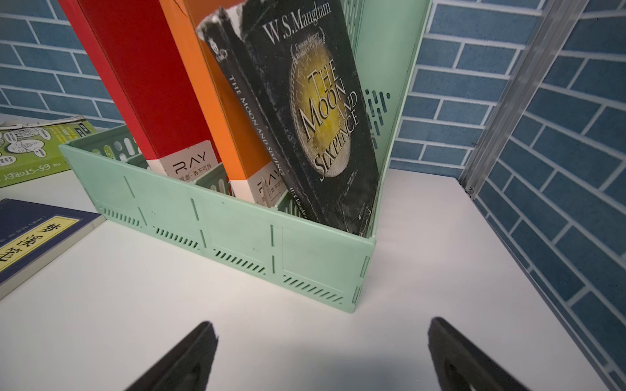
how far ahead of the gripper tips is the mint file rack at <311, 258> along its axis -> 8.7 centimeters in the pointing direction.
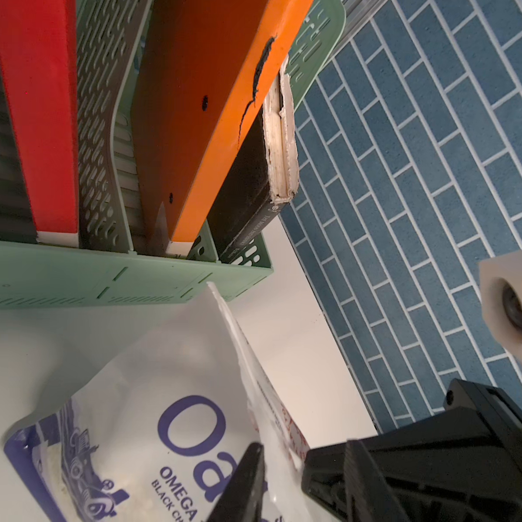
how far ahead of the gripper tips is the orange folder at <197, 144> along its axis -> 13.9 centimeters in the pointing direction.
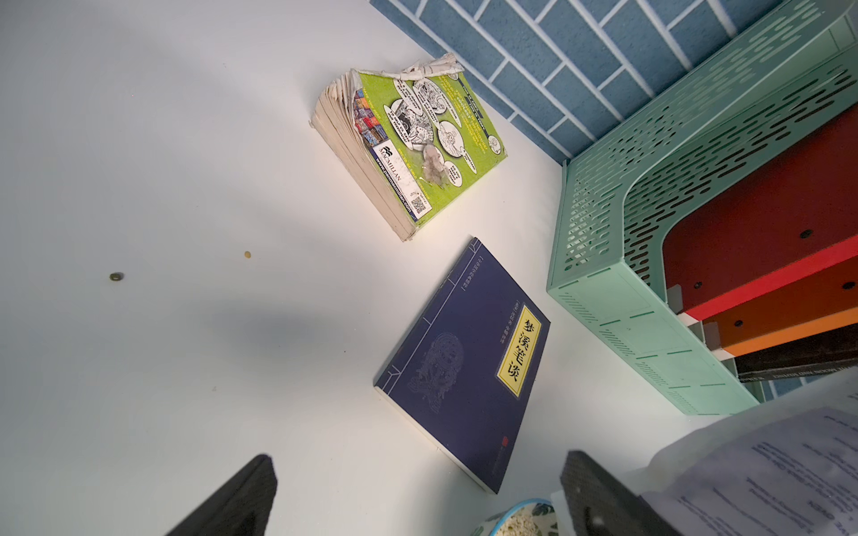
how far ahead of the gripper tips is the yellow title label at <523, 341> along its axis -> 19.2 centimeters in the pointing direction.
